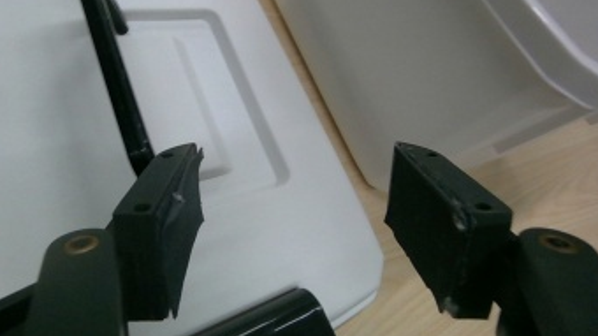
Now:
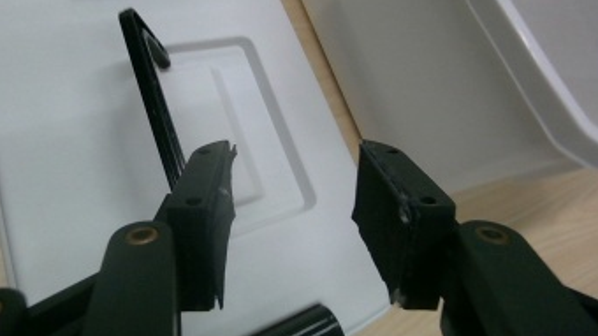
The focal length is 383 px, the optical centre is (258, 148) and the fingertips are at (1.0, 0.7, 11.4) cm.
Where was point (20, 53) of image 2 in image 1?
out of view
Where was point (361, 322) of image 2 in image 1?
[349, 308]
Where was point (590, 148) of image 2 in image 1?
[590, 84]
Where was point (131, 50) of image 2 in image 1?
[84, 1]
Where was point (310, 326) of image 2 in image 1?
[286, 311]
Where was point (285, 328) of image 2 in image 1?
[256, 314]
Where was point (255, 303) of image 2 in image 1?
[221, 286]
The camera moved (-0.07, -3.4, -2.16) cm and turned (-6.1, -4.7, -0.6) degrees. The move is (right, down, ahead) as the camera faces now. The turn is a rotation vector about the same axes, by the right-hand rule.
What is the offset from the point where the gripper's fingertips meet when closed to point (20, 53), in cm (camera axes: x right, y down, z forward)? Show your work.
Match in image 1: out of view, so can't triangulate
Depth by eye ≈ 18.4 cm
Right of the camera ≈ -11.6 cm
Down from the camera ≈ -4.6 cm
Offset = (right, down, depth) - fingertips = (-11.6, -4.6, 18.4) - (1.0, 0.7, 11.4) = (-12.6, -5.3, 7.0) cm
If I closed now, would that point be between the fingertips? no
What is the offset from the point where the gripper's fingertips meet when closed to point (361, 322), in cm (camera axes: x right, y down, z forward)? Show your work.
Match in image 1: (349, 308)
Lens distortion: small
With the camera's turn undone = (349, 308) rotated by (6.1, 4.7, 0.6) degrees = (377, 266)
Disparity in y = 266 - 322 = -56 px
Pixels from centre = 266 - 148 = 118 px
Depth = (focal length · move down - pixels from centre · move ahead) / disparity = (383 · (-3.4) - 118 · (-2.16)) / (-56) = (-1302.2 - (-254.88)) / (-56) = -1047.32 / (-56) = 18.7 cm
Right of the camera = (x - centre x) · depth / focal length = (361 - 258) · 18.7 / 383 = 5.0 cm
Down from the camera = (y - centre y) · depth / focal length = (322 - 148) · 18.7 / 383 = 8.5 cm
Offset = (right, down, depth) - fingertips = (5.0, 8.5, 18.7) - (1.0, 0.7, 11.4) = (4.0, 7.8, 7.3) cm
If I closed now, would that point be between the fingertips? no
